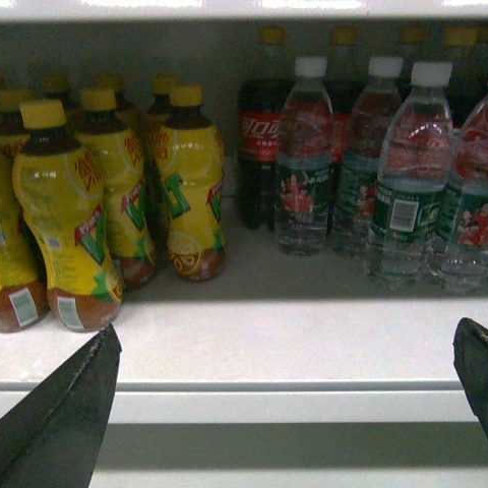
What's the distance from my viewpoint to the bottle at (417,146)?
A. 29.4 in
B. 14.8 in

B.

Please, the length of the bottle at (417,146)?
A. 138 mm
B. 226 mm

B.

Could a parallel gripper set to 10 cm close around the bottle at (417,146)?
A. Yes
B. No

A.

